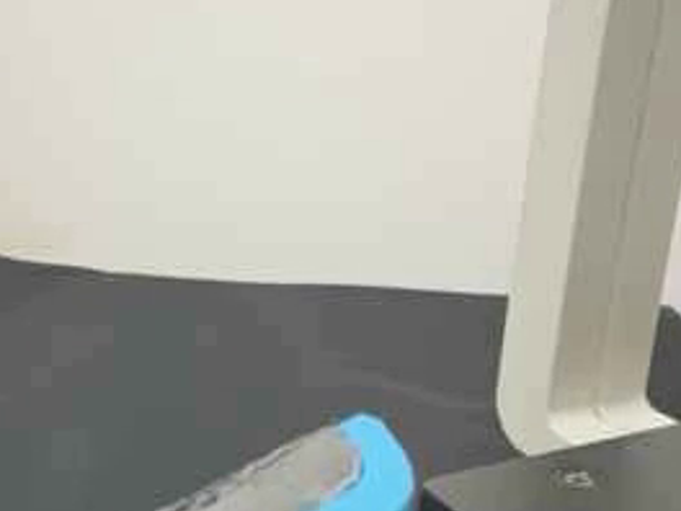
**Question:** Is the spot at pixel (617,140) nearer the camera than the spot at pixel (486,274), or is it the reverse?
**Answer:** the spot at pixel (617,140)

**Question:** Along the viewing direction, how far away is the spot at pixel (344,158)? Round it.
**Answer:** 108 cm

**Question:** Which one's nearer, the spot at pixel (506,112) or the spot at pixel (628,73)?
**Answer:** the spot at pixel (628,73)

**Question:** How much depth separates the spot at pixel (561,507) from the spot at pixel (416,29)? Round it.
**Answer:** 78 cm

